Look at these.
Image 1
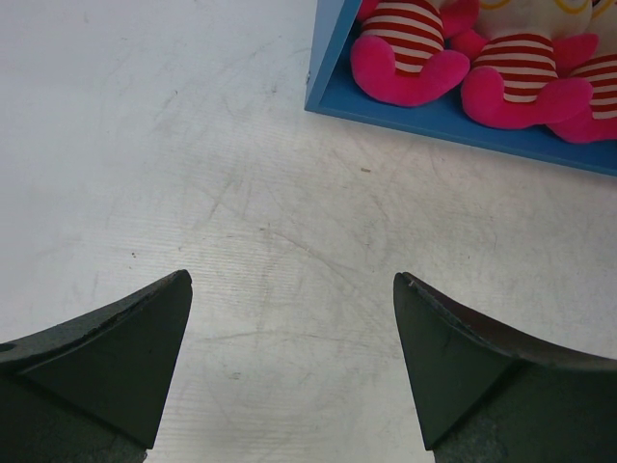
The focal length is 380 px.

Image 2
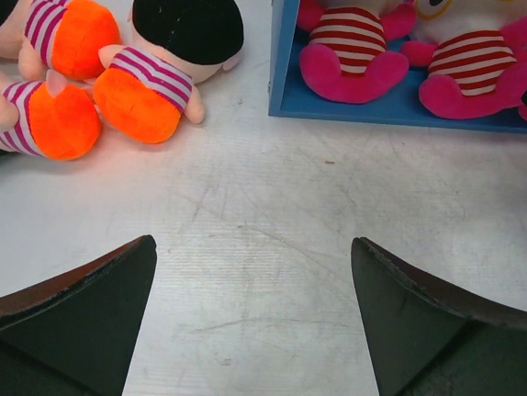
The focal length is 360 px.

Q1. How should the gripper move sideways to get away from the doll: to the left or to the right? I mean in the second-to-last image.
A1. Left.

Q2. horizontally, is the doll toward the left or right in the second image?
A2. Left.

